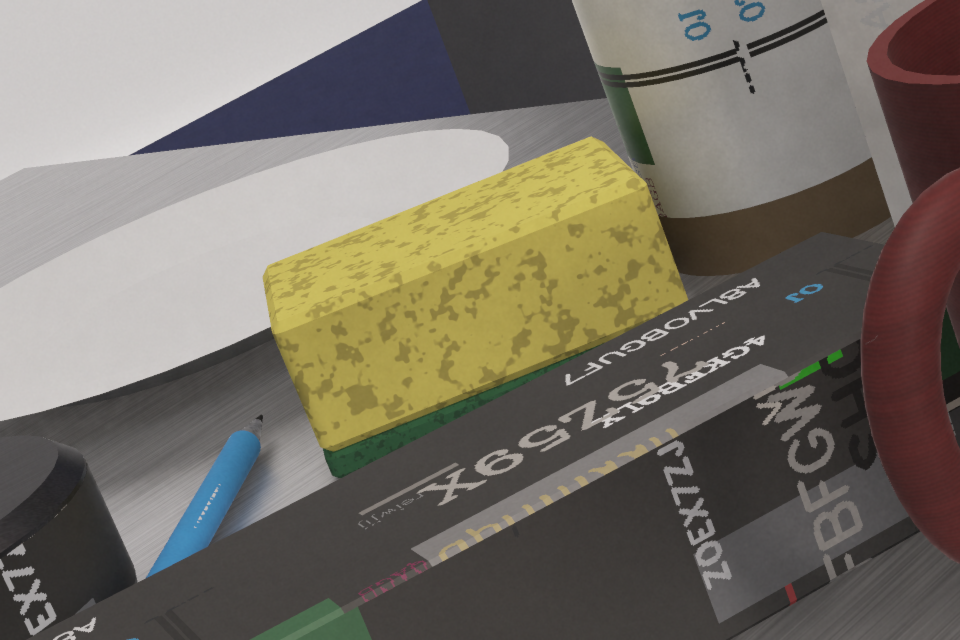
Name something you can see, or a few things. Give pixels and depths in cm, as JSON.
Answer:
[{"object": "plate", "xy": [207, 269], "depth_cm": 69.6}]

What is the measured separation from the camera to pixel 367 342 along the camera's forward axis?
47.9 centimetres

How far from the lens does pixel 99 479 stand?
0.550 meters

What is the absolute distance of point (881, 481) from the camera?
359 mm

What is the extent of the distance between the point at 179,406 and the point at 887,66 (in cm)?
30.3

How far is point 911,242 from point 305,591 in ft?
0.358

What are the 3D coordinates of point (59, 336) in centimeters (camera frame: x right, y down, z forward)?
(-12.7, 0.5, 68.4)

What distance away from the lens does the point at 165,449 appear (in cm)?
55.3

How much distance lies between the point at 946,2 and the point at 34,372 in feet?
1.227

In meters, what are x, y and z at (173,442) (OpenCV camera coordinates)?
(-0.075, 0.030, 0.556)

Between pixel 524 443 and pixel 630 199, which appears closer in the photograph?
pixel 524 443

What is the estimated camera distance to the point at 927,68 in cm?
34.2

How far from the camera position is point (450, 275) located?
478 millimetres

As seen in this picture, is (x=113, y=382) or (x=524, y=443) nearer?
(x=524, y=443)

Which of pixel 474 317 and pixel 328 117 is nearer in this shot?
pixel 474 317

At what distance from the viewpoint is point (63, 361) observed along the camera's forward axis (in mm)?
654

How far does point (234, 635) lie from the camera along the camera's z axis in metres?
0.332

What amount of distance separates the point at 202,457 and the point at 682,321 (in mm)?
181
